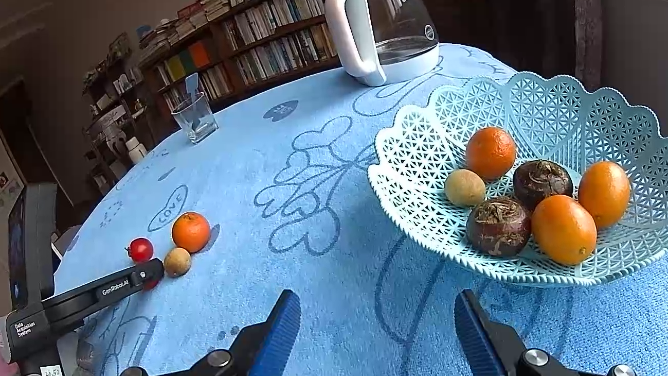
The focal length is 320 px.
Should a rope on the light blue lattice basket at (x=571, y=126) be pulled leftwards to centre it in the frame? -> Yes
If the photo were flipped vertically, which side would the yellowish fruit at (x=465, y=189) be on, right or left? -> Right
